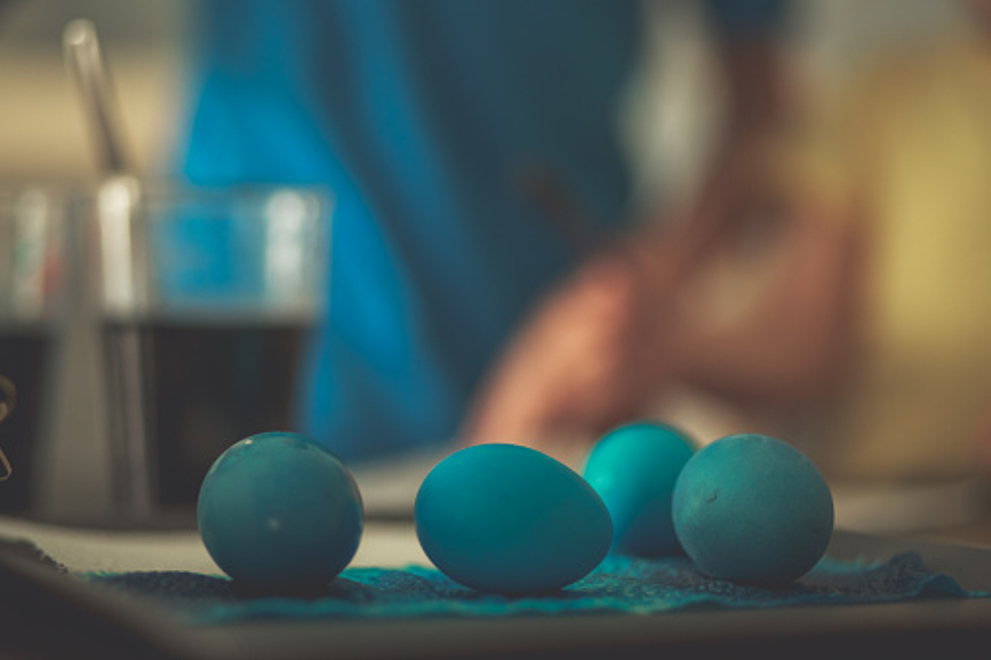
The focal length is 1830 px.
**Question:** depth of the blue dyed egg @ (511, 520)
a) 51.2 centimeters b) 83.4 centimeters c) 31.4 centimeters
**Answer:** a) 51.2 centimeters

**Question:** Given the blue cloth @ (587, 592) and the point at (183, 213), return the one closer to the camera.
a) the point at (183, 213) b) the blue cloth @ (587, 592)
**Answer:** b) the blue cloth @ (587, 592)

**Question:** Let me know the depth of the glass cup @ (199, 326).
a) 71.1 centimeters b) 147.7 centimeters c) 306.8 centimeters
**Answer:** a) 71.1 centimeters

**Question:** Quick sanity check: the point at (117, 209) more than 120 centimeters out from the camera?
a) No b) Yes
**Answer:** a) No

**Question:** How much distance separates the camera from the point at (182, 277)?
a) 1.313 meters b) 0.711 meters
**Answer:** b) 0.711 meters

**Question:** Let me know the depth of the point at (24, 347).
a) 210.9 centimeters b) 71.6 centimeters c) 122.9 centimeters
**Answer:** b) 71.6 centimeters

